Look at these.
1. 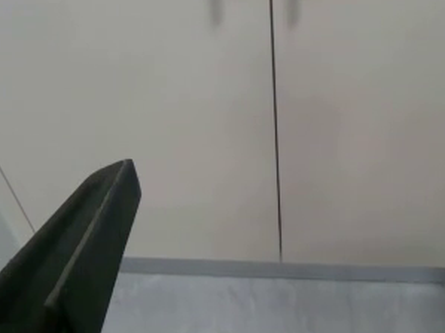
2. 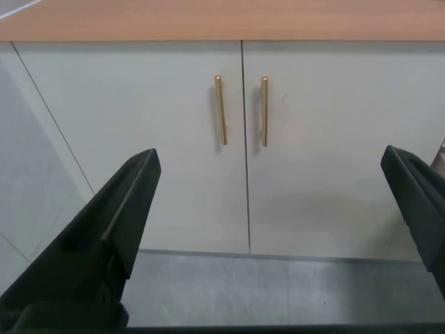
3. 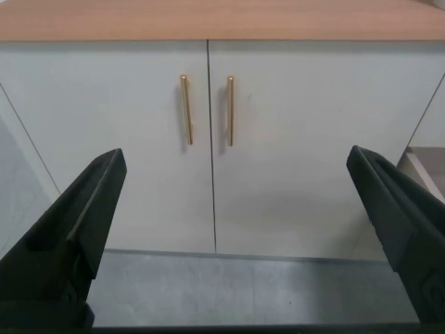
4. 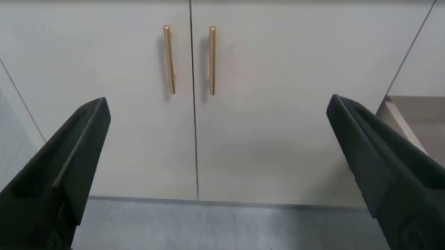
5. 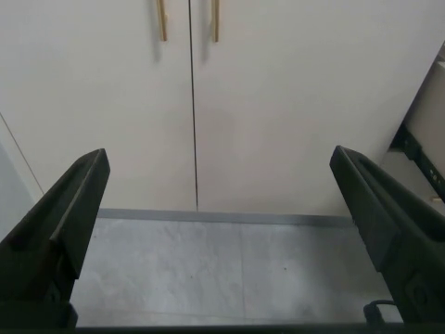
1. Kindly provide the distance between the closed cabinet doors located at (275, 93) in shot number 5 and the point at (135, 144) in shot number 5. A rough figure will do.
31 cm
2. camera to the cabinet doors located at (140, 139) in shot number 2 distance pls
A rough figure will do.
68 cm
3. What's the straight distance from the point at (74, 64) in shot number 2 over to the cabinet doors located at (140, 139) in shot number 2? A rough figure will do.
19 cm
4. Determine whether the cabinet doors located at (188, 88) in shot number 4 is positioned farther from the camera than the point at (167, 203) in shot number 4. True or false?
False
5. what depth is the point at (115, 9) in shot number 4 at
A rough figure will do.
51 cm
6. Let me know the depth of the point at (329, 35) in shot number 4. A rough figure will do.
56 cm
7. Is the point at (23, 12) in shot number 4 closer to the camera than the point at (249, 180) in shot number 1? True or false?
True
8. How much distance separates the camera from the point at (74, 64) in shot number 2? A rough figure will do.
58 cm
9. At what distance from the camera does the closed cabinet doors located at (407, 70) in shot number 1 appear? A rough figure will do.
55 cm
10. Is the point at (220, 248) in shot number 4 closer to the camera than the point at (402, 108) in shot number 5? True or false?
False
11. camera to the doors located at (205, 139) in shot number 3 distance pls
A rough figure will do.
64 cm
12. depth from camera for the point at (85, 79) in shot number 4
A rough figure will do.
62 cm
